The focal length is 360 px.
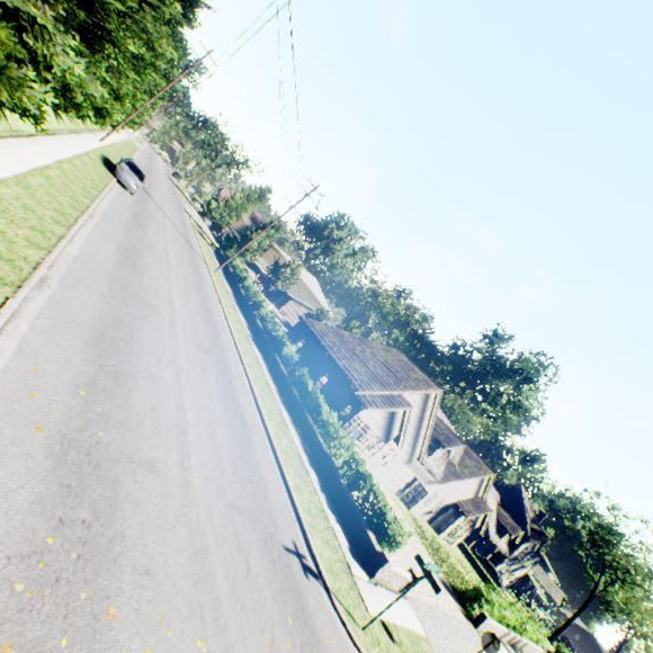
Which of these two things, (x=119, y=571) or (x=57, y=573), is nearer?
(x=57, y=573)

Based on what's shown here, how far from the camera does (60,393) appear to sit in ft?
21.5

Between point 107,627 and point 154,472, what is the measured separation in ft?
9.55

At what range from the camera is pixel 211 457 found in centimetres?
925

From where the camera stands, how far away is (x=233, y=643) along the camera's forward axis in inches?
225

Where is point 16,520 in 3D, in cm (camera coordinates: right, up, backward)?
(-373, -234, -442)

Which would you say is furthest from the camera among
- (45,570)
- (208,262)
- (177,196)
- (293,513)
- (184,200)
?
(184,200)

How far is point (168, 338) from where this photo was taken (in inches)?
494

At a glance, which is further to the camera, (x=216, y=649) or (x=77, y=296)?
(x=77, y=296)

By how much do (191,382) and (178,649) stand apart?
24.7ft

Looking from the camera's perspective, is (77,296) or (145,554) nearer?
(145,554)

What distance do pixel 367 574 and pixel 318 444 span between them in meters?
5.89

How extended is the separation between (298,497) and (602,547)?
64005 mm

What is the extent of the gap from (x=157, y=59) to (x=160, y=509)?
2551 cm

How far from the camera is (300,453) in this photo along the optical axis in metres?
15.4

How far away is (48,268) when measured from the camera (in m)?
9.33

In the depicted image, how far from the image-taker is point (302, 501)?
38.9ft

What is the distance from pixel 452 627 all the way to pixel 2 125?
27.4m

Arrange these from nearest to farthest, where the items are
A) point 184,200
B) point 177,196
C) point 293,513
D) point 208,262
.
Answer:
point 293,513 < point 208,262 < point 177,196 < point 184,200

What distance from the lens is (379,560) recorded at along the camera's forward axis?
12146 mm

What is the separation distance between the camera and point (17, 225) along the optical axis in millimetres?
9290

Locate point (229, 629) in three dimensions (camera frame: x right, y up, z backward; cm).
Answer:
(-157, -492, -583)

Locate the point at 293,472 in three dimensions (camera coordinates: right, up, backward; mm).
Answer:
(-1202, -5309, -13080)
